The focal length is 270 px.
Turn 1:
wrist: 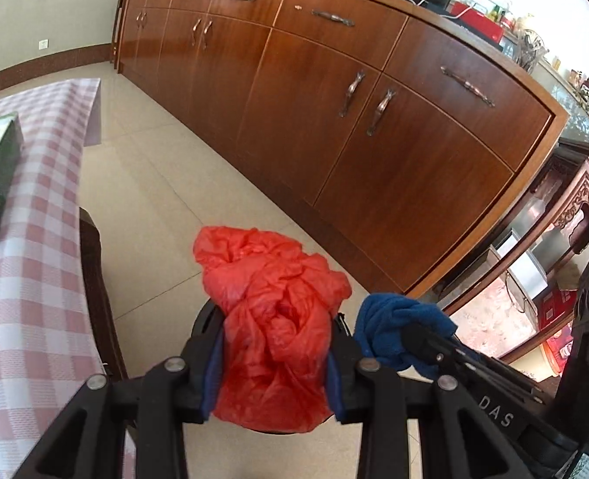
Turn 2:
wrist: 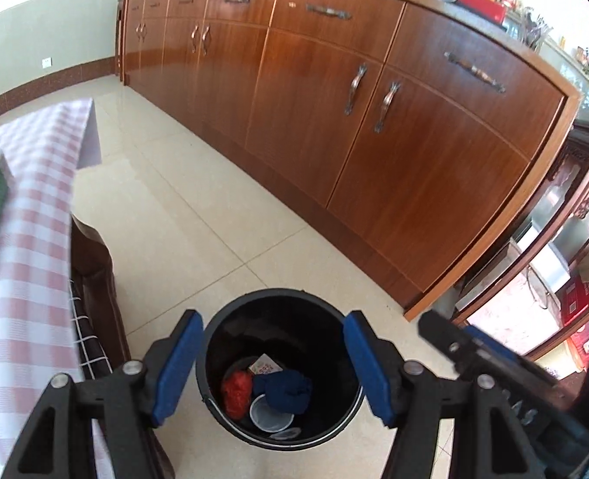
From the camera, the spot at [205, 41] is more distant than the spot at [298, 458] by 0.374m.
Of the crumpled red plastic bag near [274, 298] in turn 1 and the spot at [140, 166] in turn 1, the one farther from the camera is the spot at [140, 166] in turn 1.
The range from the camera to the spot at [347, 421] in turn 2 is 0.291m.
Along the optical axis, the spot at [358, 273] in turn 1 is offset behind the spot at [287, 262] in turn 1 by 0.707m.
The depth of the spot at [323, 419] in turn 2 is 0.350m.
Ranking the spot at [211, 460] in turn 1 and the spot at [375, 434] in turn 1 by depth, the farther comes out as the spot at [211, 460] in turn 1.
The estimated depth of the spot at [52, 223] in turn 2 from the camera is 0.155m.
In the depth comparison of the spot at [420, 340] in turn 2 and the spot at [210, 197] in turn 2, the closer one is the spot at [420, 340] in turn 2.
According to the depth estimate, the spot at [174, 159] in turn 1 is 0.931m from the camera.
